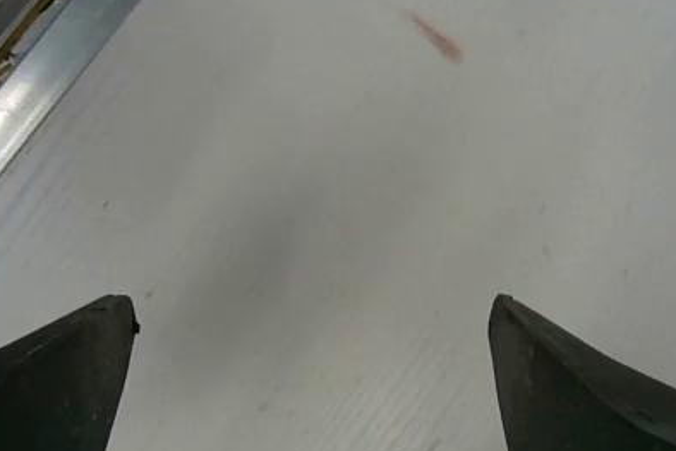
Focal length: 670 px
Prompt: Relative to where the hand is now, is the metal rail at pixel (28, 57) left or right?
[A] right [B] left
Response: [B]

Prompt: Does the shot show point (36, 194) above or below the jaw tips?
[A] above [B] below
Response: [A]

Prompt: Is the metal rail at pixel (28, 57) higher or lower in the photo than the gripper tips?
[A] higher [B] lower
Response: [A]

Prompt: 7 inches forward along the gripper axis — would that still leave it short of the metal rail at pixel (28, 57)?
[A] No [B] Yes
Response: [A]

